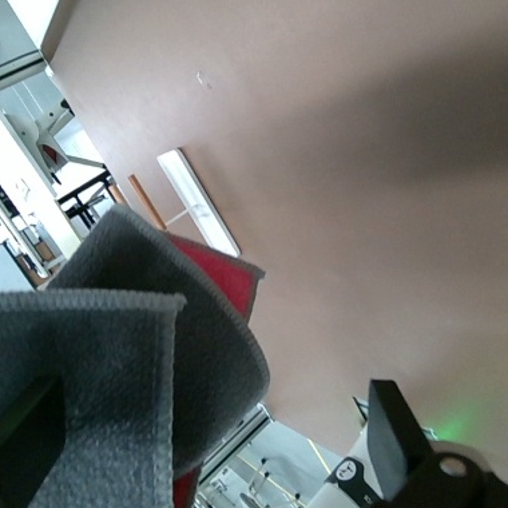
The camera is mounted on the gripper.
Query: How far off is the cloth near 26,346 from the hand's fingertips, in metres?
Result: 0.061
